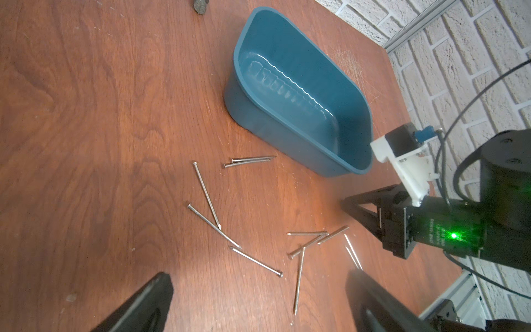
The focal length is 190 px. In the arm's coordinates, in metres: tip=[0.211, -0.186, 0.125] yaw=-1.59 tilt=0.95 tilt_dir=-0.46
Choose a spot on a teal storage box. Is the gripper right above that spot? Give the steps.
Teal storage box: pixel (287, 86)
Going straight down, the gripper lands at: (203, 259)
Offset right in the picture ≈ 0.118 m
Offset up in the picture ≈ 0.256 m
Picture right, in the arm's axes = (cos(yaw), sin(yaw)) = (cos(-1.59), sin(-1.59)) = (-0.019, -1.000)
Picture up, in the arm's axes = (-sin(yaw), cos(yaw)) = (1.000, -0.019)
Move = offset right × picture right + offset up × picture up = 0.118 × (-0.019, -1.000) + 0.256 × (1.000, -0.019) = (0.254, -0.123) m
Goal = tip + move = (0.211, -0.186) + (0.254, -0.123) = (0.465, -0.309) m
Distance to move = √(0.254² + (-0.123)²) = 0.282 m
Lined up (within 0.02 m)? 0.282 ≥ 0.02, so no
